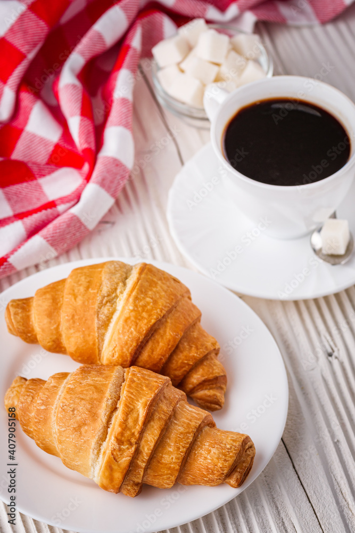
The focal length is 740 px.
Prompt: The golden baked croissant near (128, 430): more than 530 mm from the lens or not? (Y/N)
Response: N

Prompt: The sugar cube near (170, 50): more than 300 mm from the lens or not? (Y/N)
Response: Y

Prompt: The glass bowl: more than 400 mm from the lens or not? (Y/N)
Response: Y

